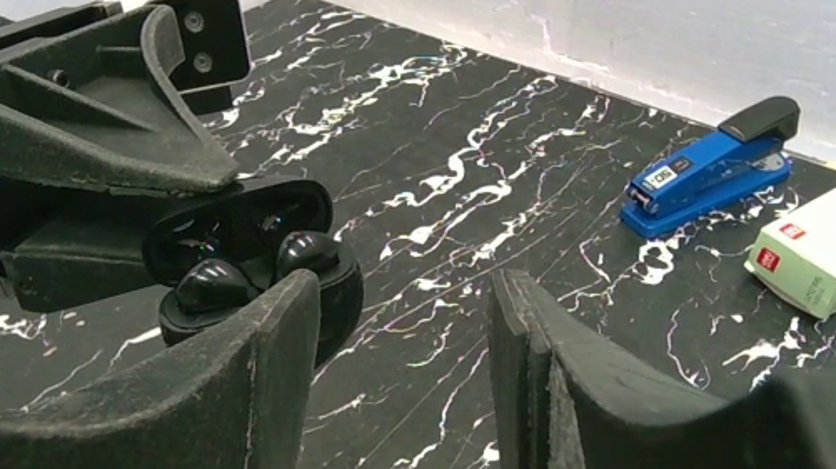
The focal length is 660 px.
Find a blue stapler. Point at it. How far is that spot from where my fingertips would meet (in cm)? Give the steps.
Where the fingertips would meet: at (402, 280), depth: about 14.9 cm
Blue stapler: at (735, 162), depth: about 46.7 cm
Ahead = object depth - fingertip depth = 46.7 - 14.9 = 31.8 cm
Right of the fingertips: about 22.0 cm
Down from the fingertips: about -4.8 cm
Total distance = sqrt(ahead^2 + right^2 + down^2) = sqrt(31.8^2 + 22.0^2 + (-4.8)^2) = 39.0 cm
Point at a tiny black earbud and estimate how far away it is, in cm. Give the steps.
Position in the image: (312, 251)
Edge pixels: (278, 257), (337, 245)
Span in pixels = sqrt((337 - 278)^2 + (257 - 245)^2) = 60 px
Real span: about 1.4 cm
Distance = focal length * real span / span in pixels = 660 * 1.4 / 60 = 15.4 cm
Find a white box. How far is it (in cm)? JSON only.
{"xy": [835, 246], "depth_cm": 38.8}
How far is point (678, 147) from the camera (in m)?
0.536
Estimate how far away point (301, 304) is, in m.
0.129
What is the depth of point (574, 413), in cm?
7.3
